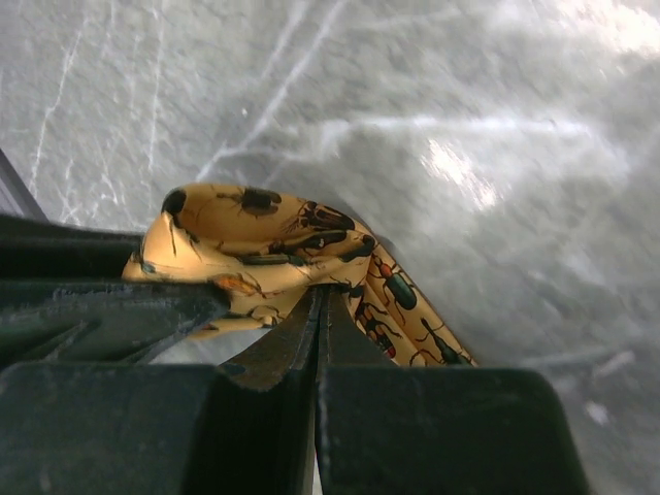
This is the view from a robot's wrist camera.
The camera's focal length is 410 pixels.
What is the distance between the camera and the cloth at <258, 248> in cm? Answer in a sentence. If something is missing from the image, reply none.
=> From where the picture was taken, the cloth at <258, 248> is about 12.2 cm away.
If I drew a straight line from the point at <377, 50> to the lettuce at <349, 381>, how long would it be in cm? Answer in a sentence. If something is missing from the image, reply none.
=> none
